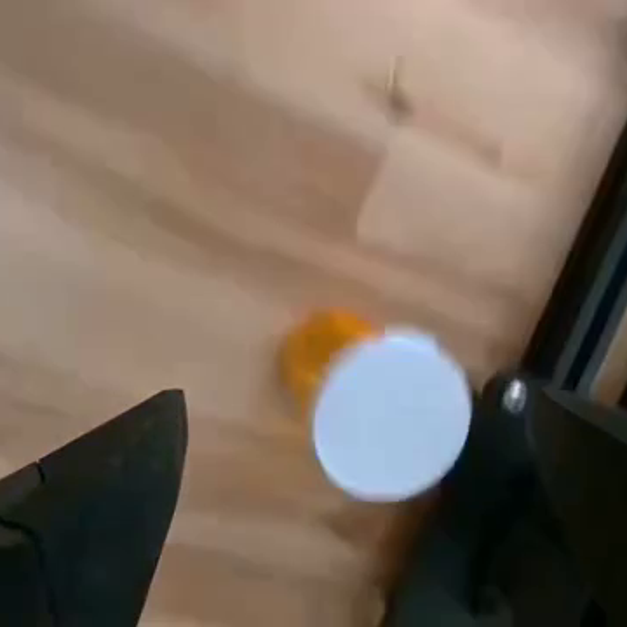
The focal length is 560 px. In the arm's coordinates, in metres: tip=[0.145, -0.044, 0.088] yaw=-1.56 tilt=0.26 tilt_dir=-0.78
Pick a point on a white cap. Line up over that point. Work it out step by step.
White cap: at (392, 410)
Spot straight below the gripper: (285, 309)
Gap right in the image ≈ 0.021 m
Gap up in the image ≈ -0.017 m
Image right, in the arm's axes = (cos(yaw), sin(yaw)) = (cos(-1.56), sin(-1.56)) = (0.011, -1.000)
Image up, in the arm's axes = (-sin(yaw), cos(yaw)) = (1.000, 0.011)
Move = gap right · image right + gap up · image up = 0.021 · (0.011, -1.000) + (-0.017) · (1.000, 0.011) = (-0.017, -0.021) m
New position = tip + move = (0.145, -0.044) + (-0.017, -0.021) = (0.128, -0.065) m
Length of the move = √((-0.017)² + (-0.021)²) = 0.027 m
Lined up before the move (within 0.02 m)? 0.027 ≥ 0.02, so no
